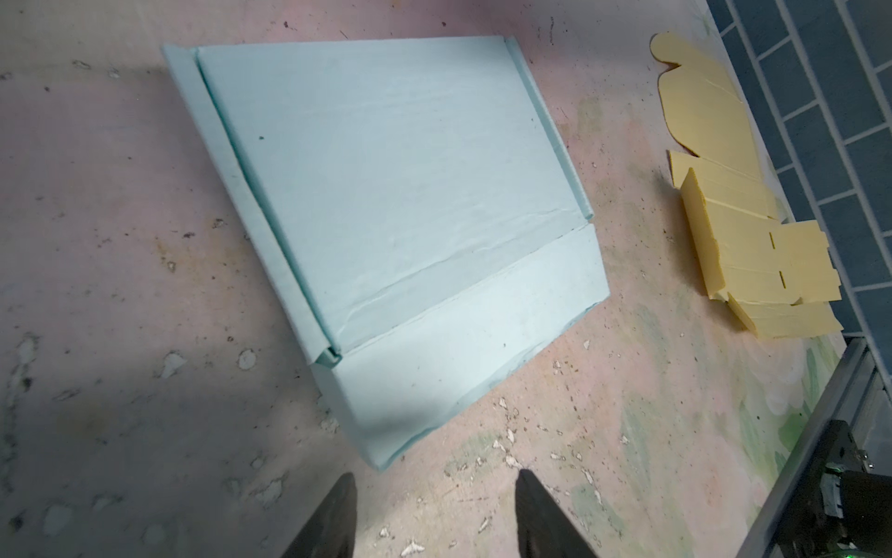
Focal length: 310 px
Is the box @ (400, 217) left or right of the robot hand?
Left
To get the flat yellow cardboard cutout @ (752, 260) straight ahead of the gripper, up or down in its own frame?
Down
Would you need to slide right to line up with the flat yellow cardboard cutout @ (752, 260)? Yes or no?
Yes
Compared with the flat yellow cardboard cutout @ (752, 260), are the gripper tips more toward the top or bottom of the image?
Bottom
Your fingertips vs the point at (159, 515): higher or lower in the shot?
Higher
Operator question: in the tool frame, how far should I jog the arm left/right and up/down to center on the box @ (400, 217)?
Left by 1.1 centimeters, then up by 6.2 centimeters
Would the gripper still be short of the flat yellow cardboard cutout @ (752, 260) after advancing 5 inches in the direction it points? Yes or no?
Yes
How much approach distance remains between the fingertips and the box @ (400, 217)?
5.9 centimeters
